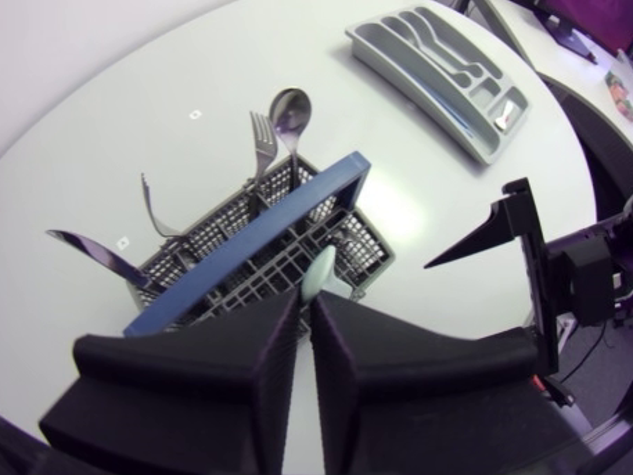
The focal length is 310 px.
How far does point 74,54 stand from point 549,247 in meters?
0.766

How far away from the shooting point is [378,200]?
1.470ft

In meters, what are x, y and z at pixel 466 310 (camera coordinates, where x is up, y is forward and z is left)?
(-0.109, 0.411, -0.217)

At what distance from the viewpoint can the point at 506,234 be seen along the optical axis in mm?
197

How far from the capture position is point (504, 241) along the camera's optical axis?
0.653ft

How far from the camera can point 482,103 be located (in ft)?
1.761

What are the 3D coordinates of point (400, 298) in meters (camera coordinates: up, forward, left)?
(-0.083, 0.407, -0.113)

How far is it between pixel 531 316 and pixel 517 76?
1.990 ft

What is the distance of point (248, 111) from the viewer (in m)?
0.469

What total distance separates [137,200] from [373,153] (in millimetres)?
365

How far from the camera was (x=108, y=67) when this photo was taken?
473mm

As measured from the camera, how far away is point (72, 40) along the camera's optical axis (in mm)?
368

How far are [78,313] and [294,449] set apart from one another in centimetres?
34.2

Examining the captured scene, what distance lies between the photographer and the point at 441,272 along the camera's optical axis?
0.426 m

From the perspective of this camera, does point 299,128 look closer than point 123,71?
Yes

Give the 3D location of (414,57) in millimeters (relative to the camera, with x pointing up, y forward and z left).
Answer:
(341, 510, -193)

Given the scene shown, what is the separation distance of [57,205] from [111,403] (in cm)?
51.9

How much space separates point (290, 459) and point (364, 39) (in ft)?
2.349

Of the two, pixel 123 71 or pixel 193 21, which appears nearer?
pixel 123 71

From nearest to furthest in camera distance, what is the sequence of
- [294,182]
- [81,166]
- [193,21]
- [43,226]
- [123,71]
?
[294,182]
[43,226]
[81,166]
[123,71]
[193,21]

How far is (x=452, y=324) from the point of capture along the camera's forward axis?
403 mm

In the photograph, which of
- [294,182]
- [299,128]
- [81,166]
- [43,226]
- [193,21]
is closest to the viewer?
[299,128]

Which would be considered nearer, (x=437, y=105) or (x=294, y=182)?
(x=294, y=182)
